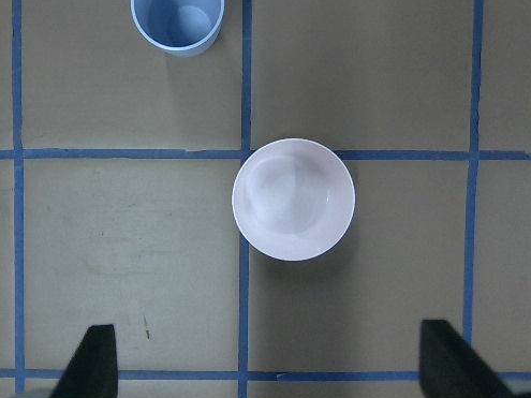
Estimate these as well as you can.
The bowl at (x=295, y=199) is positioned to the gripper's right.
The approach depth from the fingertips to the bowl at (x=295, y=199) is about 36 cm.
